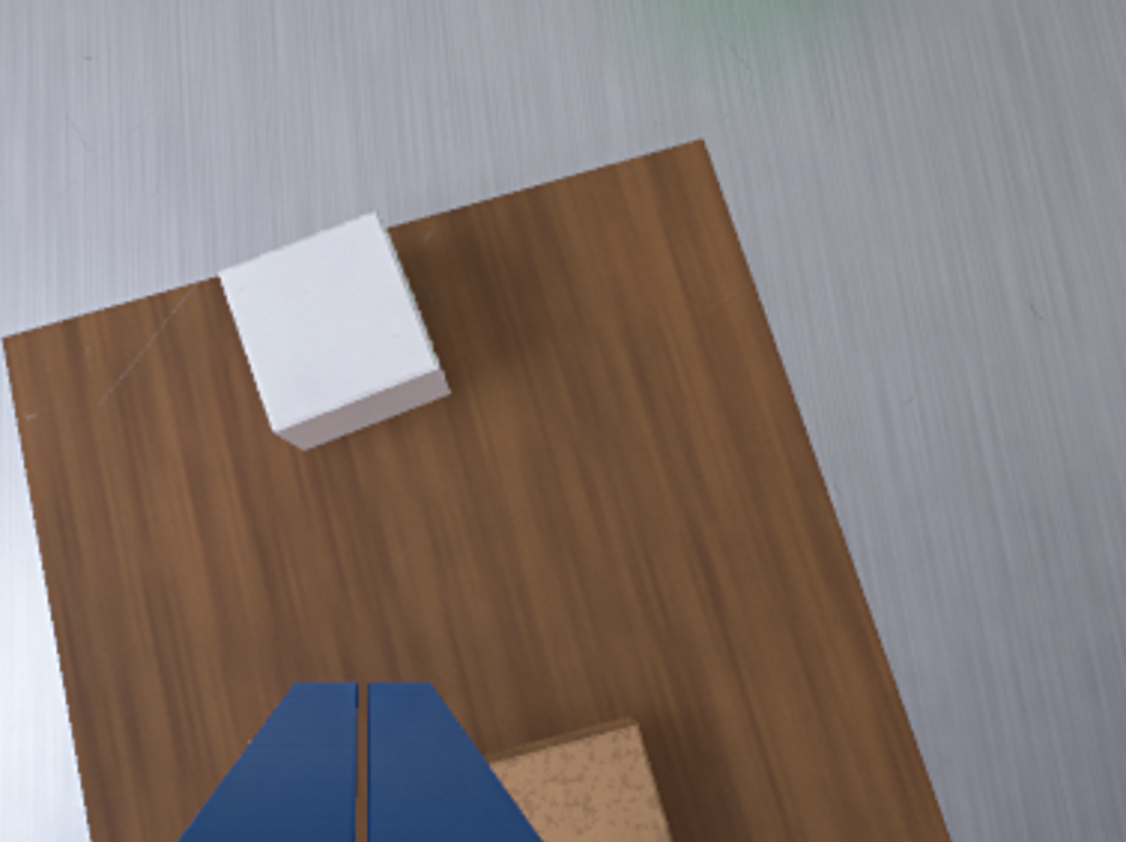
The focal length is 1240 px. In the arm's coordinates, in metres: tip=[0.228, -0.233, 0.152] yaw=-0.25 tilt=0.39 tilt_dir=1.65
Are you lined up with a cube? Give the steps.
Cube: pixel (333, 332)
Going straight down, the gripper lands at: (460, 638)
Error right in the picture ≈ -0.028 m
Error up in the picture ≈ 0.071 m
Picture right, in the arm's axes = (cos(yaw), sin(yaw)) = (cos(-0.25), sin(-0.25)) = (0.969, -0.247)
Picture up, in the arm's axes = (-sin(yaw), cos(yaw)) = (0.247, 0.969)
Move = error right × picture right + error up × picture up = -0.028 × (0.969, -0.247) + 0.071 × (0.247, 0.969) = (-0.010, 0.076) m
New position = tip + move = (0.228, -0.233) + (-0.010, 0.076) = (0.218, -0.157) m
Length of the move = √((-0.010)² + 0.076²) = 0.077 m
Lined up (within 0.02 m)? 0.077 ≥ 0.02, so no
